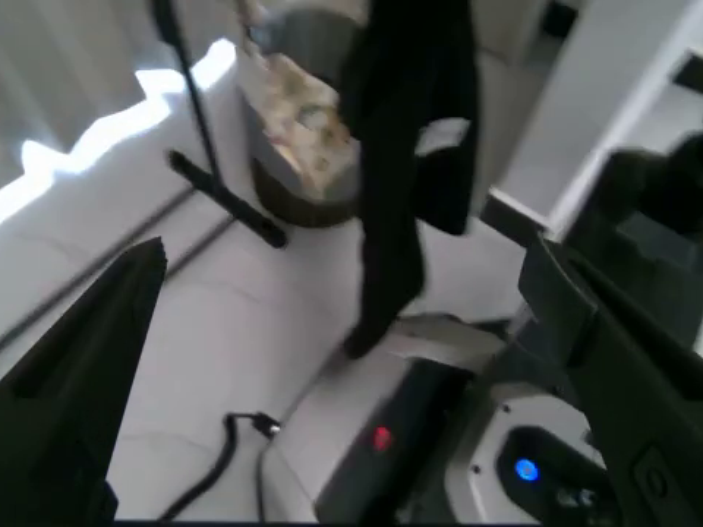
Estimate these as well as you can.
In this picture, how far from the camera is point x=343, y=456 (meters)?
Somewhere near 0.633 meters.
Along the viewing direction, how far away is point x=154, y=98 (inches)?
Somewhere near 51.2 inches.
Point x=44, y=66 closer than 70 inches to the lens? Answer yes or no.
yes
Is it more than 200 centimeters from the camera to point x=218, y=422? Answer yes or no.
no
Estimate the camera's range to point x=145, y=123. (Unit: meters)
Maybe 1.250 meters.
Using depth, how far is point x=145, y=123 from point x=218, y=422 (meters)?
Straight line: 0.839 meters.
